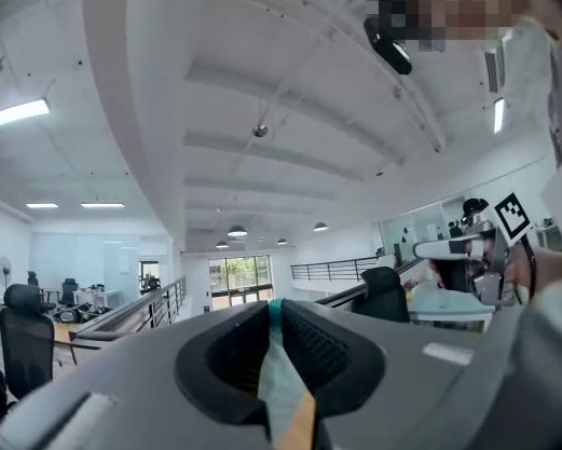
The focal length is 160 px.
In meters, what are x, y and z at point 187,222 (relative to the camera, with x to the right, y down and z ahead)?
(-3.794, -0.083, 6.009)

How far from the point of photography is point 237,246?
23.665ft

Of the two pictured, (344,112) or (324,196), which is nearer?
(344,112)

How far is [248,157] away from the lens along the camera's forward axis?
3602 mm

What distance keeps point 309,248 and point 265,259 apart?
2086 millimetres

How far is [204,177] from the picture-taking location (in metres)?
4.052

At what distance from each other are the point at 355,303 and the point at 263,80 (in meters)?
2.830

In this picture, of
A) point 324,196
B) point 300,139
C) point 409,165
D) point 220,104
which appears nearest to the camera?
point 220,104

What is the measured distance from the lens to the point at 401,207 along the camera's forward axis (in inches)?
177.30

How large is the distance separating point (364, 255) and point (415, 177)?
10.781ft

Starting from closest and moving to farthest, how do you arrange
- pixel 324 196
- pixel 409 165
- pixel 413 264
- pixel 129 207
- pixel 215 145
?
pixel 413 264 → pixel 215 145 → pixel 129 207 → pixel 409 165 → pixel 324 196

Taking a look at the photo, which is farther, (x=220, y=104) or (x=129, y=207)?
(x=129, y=207)

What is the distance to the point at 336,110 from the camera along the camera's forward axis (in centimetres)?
252.6

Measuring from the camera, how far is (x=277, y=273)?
278.04 inches

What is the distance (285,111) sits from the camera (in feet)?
8.216

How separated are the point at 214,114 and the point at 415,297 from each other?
3.706m

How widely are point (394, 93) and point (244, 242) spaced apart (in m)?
7.033

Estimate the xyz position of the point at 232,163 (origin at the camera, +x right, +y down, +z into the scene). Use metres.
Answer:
(-1.186, -1.513, 3.738)

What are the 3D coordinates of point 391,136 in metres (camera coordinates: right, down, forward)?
(2.665, -2.126, 3.208)

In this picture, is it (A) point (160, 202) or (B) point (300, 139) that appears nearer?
(A) point (160, 202)

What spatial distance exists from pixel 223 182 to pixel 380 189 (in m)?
5.083

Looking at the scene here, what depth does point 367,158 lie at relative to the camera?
418.1cm

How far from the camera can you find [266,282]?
726.9cm
